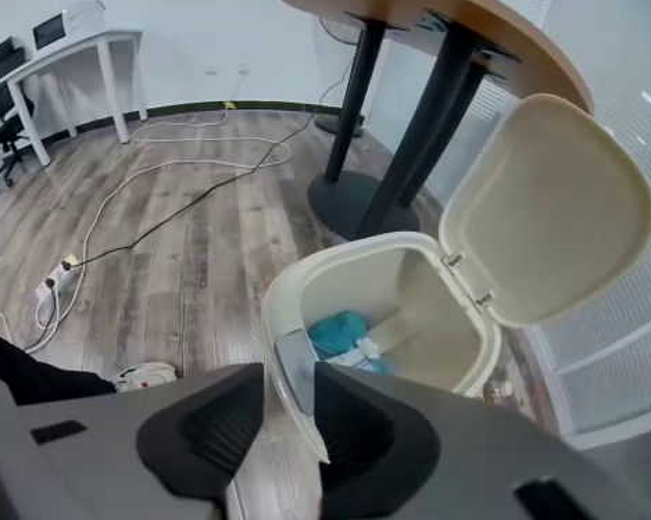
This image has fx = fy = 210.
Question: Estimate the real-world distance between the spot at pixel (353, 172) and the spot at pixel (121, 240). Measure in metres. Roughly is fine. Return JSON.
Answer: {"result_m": 1.14}

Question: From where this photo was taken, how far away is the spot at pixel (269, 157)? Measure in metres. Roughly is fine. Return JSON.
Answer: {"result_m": 1.04}

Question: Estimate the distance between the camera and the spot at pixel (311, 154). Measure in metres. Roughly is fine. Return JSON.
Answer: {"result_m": 1.15}

